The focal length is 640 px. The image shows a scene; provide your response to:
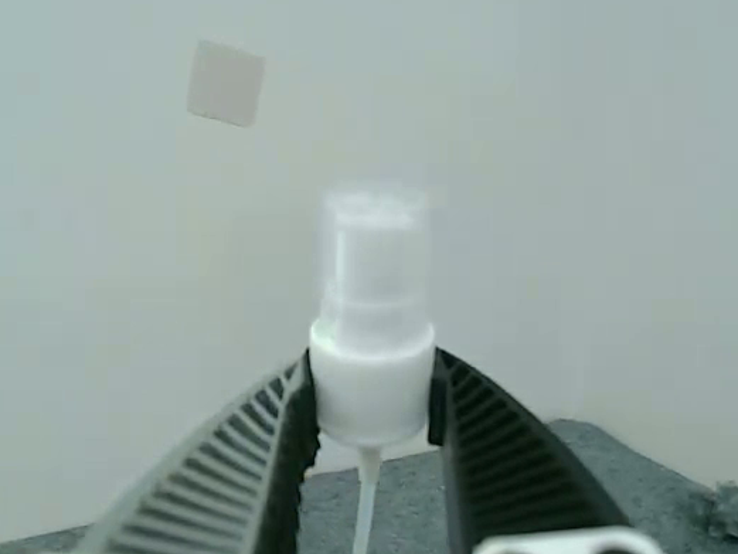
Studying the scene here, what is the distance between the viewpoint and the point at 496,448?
9.9cm

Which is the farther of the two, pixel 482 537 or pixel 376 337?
pixel 376 337

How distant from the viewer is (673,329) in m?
0.769

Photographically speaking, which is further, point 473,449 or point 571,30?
point 571,30

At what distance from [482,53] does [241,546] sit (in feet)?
2.181

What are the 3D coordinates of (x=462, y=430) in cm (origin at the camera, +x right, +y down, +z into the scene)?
(1.5, 2.5, 10.4)

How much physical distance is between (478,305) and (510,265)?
0.066 metres

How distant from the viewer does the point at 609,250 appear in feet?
2.749

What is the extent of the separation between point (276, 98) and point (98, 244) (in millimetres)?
190

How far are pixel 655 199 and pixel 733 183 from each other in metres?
0.126

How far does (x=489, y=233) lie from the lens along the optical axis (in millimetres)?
740

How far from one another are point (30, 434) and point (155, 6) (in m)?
0.339

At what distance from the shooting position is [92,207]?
496mm

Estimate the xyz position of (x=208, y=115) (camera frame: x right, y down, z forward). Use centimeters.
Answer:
(-13.1, -13.3, 52.9)

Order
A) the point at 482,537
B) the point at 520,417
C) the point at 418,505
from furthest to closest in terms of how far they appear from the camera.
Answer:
the point at 418,505 > the point at 520,417 > the point at 482,537

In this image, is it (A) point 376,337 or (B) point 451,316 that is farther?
(B) point 451,316

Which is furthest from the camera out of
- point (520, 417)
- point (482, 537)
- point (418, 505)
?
point (418, 505)

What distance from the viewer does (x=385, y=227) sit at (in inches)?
4.39

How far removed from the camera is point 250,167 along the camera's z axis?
559 mm

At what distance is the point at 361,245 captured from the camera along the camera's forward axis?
11.3 cm

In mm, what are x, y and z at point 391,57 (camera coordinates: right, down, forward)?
(22, -212, 612)

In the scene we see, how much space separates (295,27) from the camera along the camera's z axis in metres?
0.554

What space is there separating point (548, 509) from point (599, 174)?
81.1 centimetres
